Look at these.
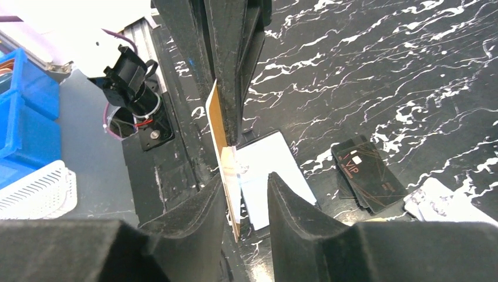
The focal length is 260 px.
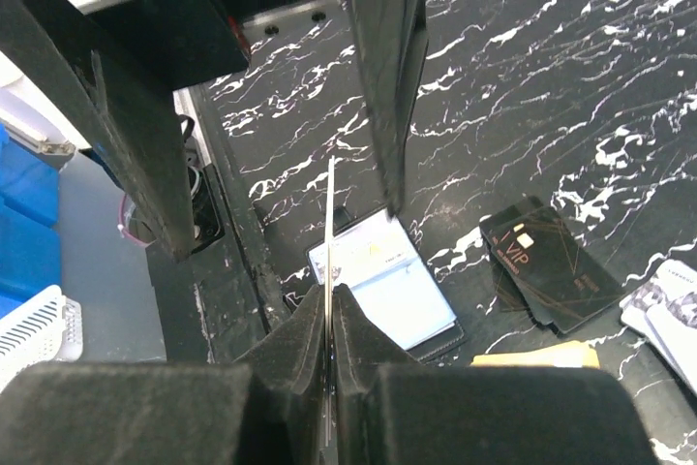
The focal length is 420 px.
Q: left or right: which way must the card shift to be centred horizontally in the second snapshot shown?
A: left
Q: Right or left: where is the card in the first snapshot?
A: right
